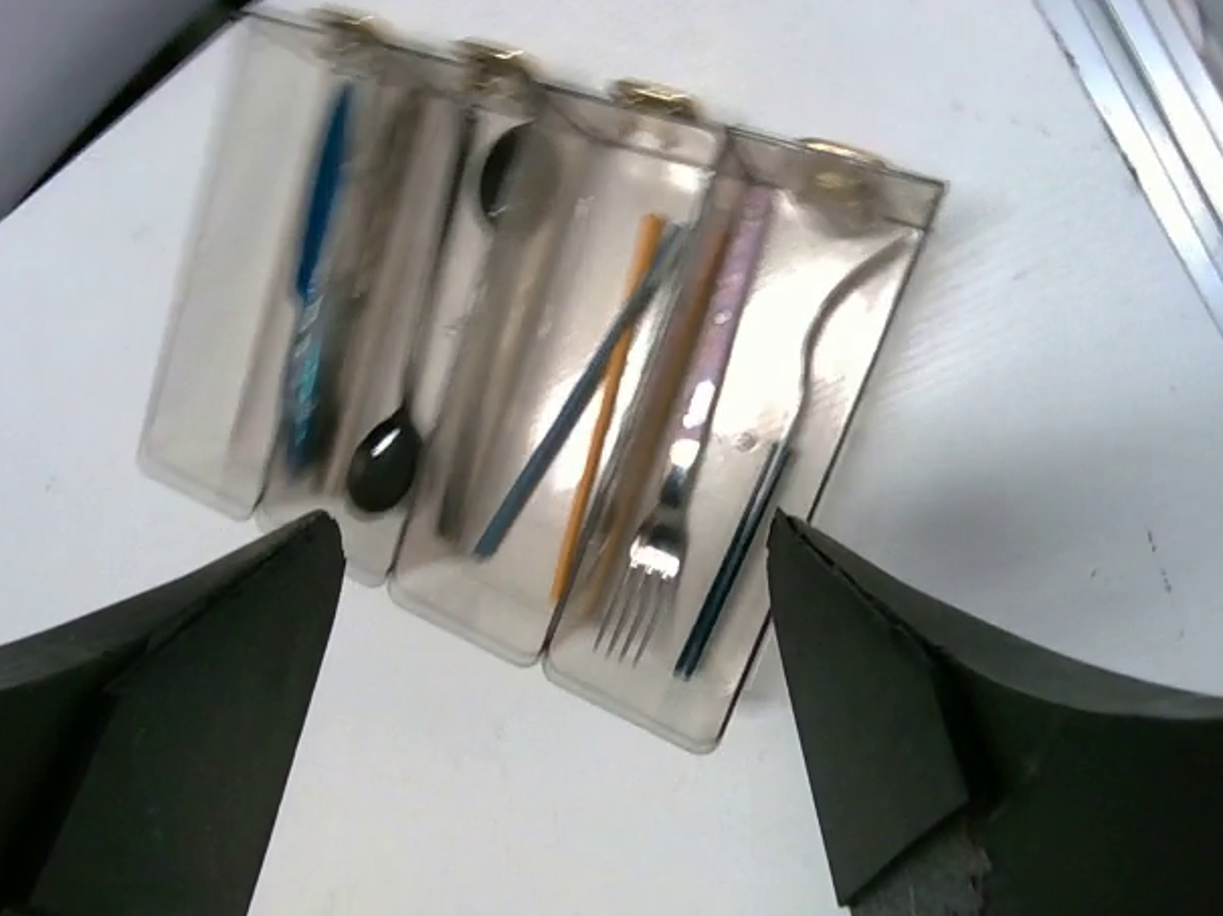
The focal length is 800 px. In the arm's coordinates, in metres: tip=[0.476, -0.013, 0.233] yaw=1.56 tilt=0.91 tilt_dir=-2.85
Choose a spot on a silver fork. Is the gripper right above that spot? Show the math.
Silver fork: pixel (678, 502)
Where the gripper would land: (749, 468)
Error right in the image ≈ -0.033 m
Error up in the image ≈ -0.017 m
Image right, in the arm's axes = (cos(yaw), sin(yaw)) = (cos(1.56), sin(1.56)) = (0.011, 1.000)
Image up, in the arm's axes = (-sin(yaw), cos(yaw)) = (-1.000, 0.011)
Move = error right × image right + error up × image up = -0.033 × (0.011, 1.000) + (-0.017) × (-1.000, 0.011) = (0.017, -0.033) m
Target = tip + move = (0.476, -0.013) + (0.017, -0.033) = (0.493, -0.046) m
Distance to move = √(0.017² + (-0.033)²) = 0.037 m
Lined up (within 0.02 m)? 0.037 ≥ 0.02, so no
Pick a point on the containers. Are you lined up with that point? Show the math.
Containers: pixel (870, 269)
Where the gripper would land: (749, 468)
Error right in the image ≈ 0.050 m
Error up in the image ≈ 0.086 m
Image right, in the arm's axes = (cos(yaw), sin(yaw)) = (cos(1.56), sin(1.56)) = (0.011, 1.000)
Image up, in the arm's axes = (-sin(yaw), cos(yaw)) = (-1.000, 0.011)
Move = error right × image right + error up × image up = 0.050 × (0.011, 1.000) + 0.086 × (-1.000, 0.011) = (-0.085, 0.051) m
Target = tip + move = (0.476, -0.013) + (-0.085, 0.051) = (0.391, 0.038) m
Distance to move = √((-0.085)² + 0.051²) = 0.099 m
Lined up (within 0.02 m)? 0.099 ≥ 0.02, so no
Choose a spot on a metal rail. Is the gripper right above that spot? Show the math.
Metal rail: pixel (1153, 87)
Where the gripper would land: (749, 468)
Error right in the image ≈ 0.153 m
Error up in the image ≈ 0.152 m
Image right, in the arm's axes = (cos(yaw), sin(yaw)) = (cos(1.56), sin(1.56)) = (0.011, 1.000)
Image up, in the arm's axes = (-sin(yaw), cos(yaw)) = (-1.000, 0.011)
Move = error right × image right + error up × image up = 0.153 × (0.011, 1.000) + 0.152 × (-1.000, 0.011) = (-0.150, 0.155) m
Target = tip + move = (0.476, -0.013) + (-0.150, 0.155) = (0.326, 0.142) m
Distance to move = √((-0.150)² + 0.155²) = 0.216 m
Lined up (within 0.02 m)? 0.216 ≥ 0.02, so no
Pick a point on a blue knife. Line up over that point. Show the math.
Blue knife: pixel (314, 330)
Where the gripper would land: (749, 468)
Error right in the image ≈ -0.233 m
Error up in the image ≈ 0.068 m
Image right, in the arm's axes = (cos(yaw), sin(yaw)) = (cos(1.56), sin(1.56)) = (0.011, 1.000)
Image up, in the arm's axes = (-sin(yaw), cos(yaw)) = (-1.000, 0.011)
Move = error right × image right + error up × image up = -0.233 × (0.011, 1.000) + 0.068 × (-1.000, 0.011) = (-0.071, -0.232) m
Target = tip + move = (0.476, -0.013) + (-0.071, -0.232) = (0.405, -0.245) m
Distance to move = √((-0.071)² + (-0.232)²) = 0.243 m
Already lined up (within 0.02 m)? 0.243 ≥ 0.02, so no
